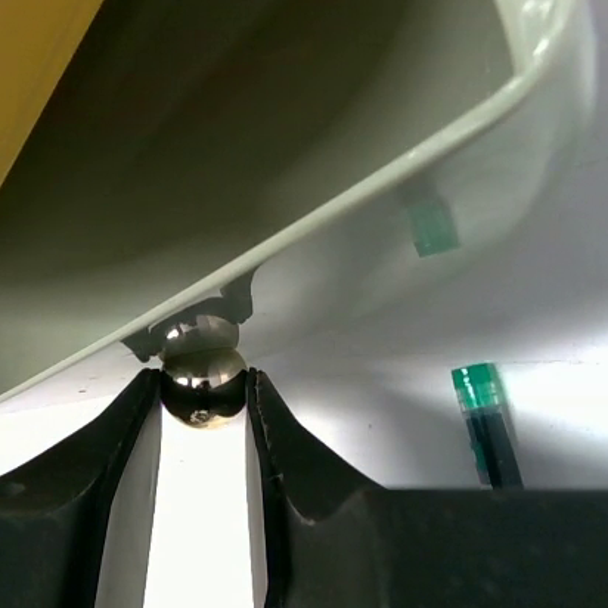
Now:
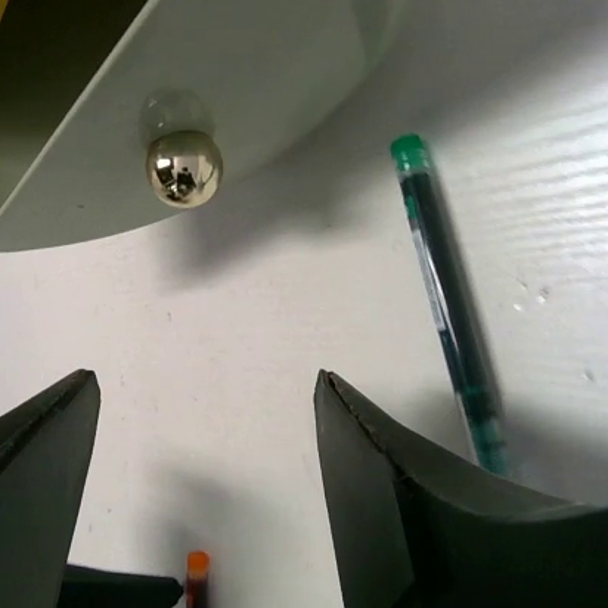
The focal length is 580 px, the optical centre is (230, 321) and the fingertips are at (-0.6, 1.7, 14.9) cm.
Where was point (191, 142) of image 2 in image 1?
[215, 359]
